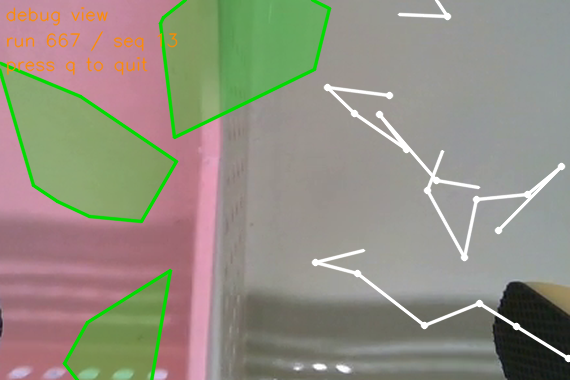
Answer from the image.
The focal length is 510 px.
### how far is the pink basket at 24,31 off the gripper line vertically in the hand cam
up: 0.3 in

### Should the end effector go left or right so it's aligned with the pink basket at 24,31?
left

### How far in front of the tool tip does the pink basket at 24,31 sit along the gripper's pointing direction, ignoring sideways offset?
5.8 in

